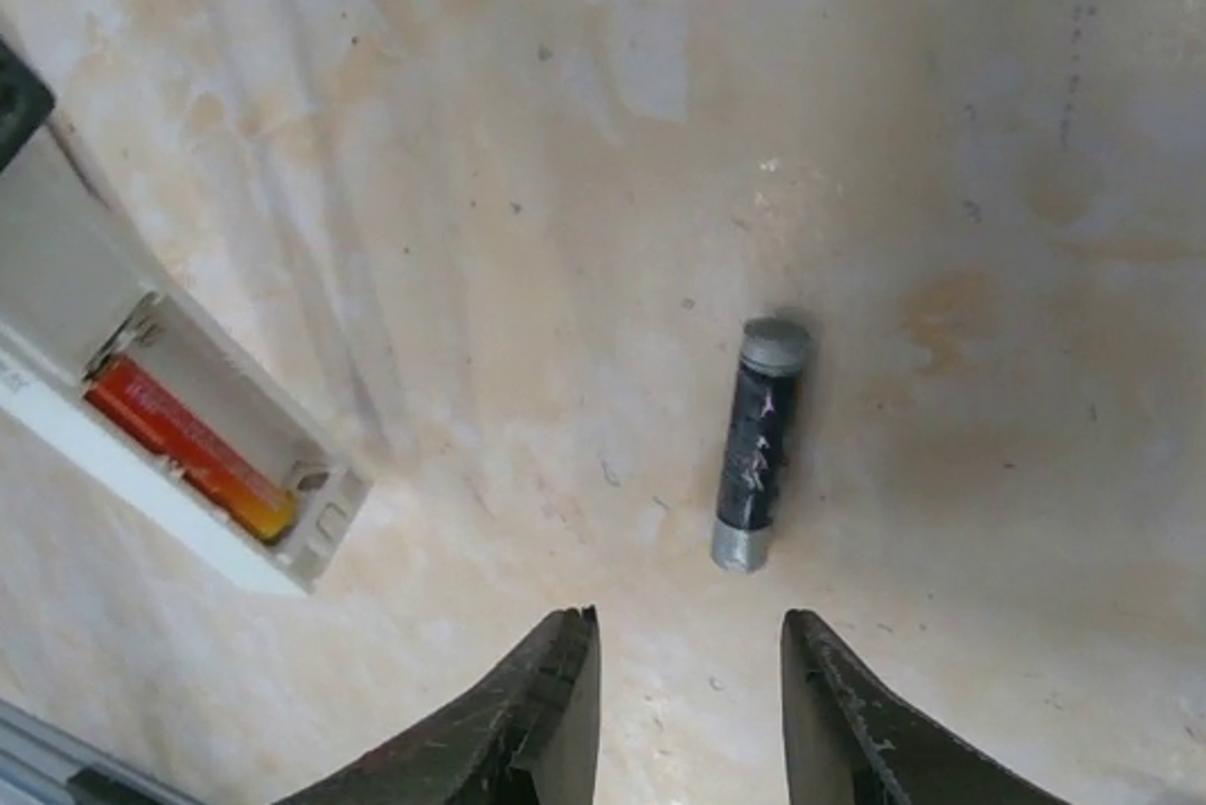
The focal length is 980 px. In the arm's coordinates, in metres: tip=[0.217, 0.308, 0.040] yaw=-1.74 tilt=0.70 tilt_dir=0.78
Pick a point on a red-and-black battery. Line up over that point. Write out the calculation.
Red-and-black battery: pixel (188, 443)
Spot straight below the gripper: (760, 564)
Error right in the picture ≈ -0.087 m
Error up in the picture ≈ 0.017 m
Picture right, in the arm's axes = (cos(yaw), sin(yaw)) = (cos(-1.74), sin(-1.74)) = (-0.168, -0.986)
Picture up, in the arm's axes = (-sin(yaw), cos(yaw)) = (0.986, -0.168)
Move = error right * picture right + error up * picture up = -0.087 * (-0.168, -0.986) + 0.017 * (0.986, -0.168) = (0.031, 0.083) m
Target = tip + move = (0.217, 0.308) + (0.031, 0.083) = (0.248, 0.391) m
Length of the move = sqrt(0.031^2 + 0.083^2) = 0.089 m
Already lined up (within 0.02 m)? 0.089 >= 0.02, so no
